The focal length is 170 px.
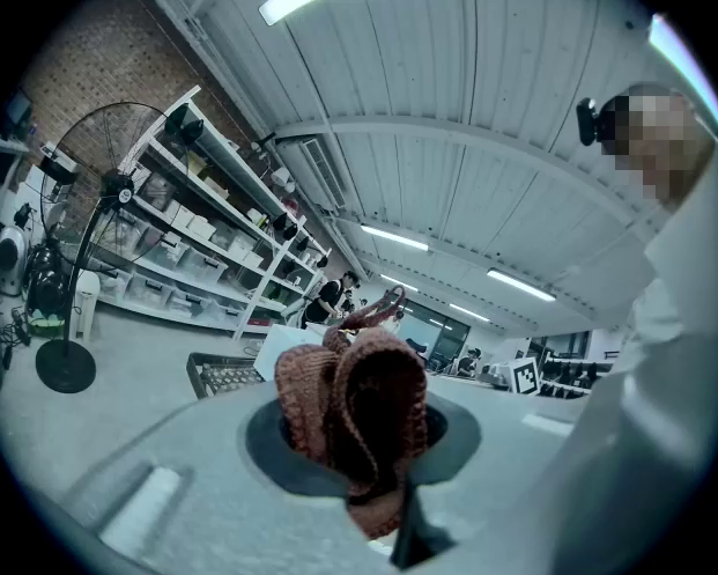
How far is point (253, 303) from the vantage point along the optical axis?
225.0 cm

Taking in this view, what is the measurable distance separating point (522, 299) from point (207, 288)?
554.2 cm

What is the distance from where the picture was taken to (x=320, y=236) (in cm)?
388.5

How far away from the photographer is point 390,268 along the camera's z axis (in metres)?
5.163

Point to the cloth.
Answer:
[354, 408]

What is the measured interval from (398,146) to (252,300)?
2678 mm

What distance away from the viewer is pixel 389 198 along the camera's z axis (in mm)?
2562

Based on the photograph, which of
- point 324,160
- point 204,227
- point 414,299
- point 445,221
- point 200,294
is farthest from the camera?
point 414,299

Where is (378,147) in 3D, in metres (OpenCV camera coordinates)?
(0.232, -1.669, 1.731)

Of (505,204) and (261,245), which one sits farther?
(261,245)

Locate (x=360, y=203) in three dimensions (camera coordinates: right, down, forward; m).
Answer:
(0.018, -1.427, 2.762)

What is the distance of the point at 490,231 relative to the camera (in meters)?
2.059

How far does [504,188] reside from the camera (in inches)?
54.04

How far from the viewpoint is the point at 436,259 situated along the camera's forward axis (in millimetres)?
3690

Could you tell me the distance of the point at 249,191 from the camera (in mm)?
1974

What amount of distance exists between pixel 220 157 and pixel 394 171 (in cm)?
210.4

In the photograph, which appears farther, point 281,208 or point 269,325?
point 269,325

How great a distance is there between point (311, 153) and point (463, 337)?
6.142 meters
